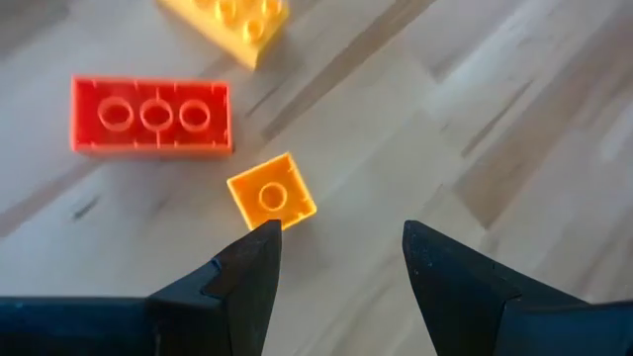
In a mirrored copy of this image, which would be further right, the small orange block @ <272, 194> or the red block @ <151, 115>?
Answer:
the red block
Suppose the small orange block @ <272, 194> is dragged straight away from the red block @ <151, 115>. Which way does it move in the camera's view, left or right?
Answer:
right
